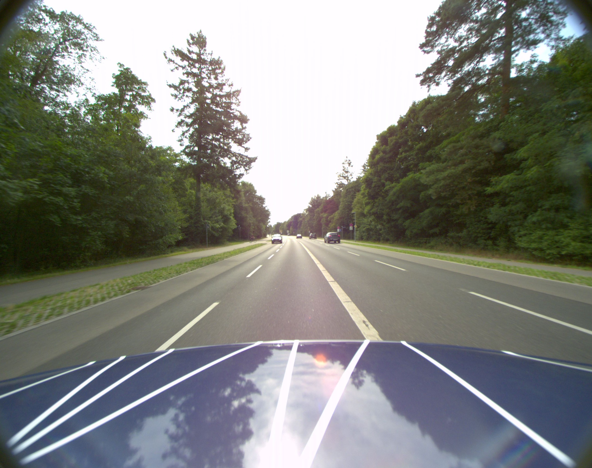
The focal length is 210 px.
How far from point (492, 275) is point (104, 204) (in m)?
17.9

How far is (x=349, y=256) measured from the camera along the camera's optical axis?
14.6 meters

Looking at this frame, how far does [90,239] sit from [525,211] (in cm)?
2333

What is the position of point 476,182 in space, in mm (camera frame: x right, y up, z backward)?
(12837, 3854, -14863)

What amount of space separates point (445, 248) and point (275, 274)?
1665 centimetres

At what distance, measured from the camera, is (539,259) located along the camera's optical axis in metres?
10.5

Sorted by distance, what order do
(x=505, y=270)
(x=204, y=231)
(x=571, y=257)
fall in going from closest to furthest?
1. (x=505, y=270)
2. (x=571, y=257)
3. (x=204, y=231)

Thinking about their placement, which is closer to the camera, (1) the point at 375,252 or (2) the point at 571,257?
(2) the point at 571,257

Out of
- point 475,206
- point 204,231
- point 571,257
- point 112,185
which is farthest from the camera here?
point 204,231

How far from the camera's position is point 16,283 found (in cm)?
803

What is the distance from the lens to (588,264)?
914 centimetres

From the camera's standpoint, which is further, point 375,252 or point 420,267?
point 375,252

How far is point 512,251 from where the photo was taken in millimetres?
12993

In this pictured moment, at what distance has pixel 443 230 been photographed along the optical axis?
19.7 m

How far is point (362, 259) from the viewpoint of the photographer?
41.5 feet

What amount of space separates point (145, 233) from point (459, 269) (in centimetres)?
1950

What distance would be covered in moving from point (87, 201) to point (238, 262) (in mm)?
8861

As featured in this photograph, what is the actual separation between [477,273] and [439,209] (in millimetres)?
13889

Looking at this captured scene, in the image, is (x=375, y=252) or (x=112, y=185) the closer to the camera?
(x=112, y=185)

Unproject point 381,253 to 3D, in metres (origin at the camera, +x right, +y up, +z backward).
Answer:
(6.15, -1.28, -15.24)

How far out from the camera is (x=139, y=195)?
12594mm

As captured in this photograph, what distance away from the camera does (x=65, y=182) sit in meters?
9.62

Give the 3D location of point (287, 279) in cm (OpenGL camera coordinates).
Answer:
(-36, -160, -771)
